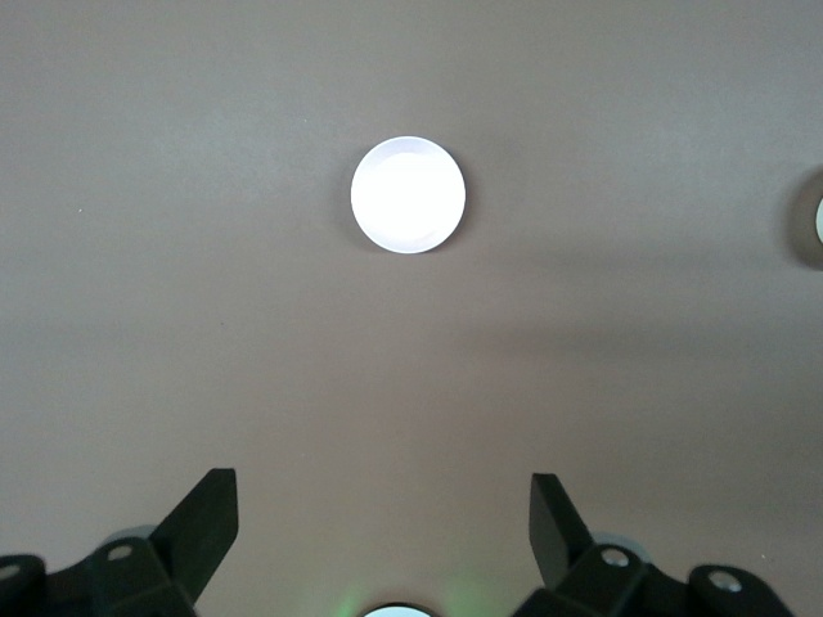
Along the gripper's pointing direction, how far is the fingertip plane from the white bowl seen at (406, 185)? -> 41.0 cm along the approach axis.
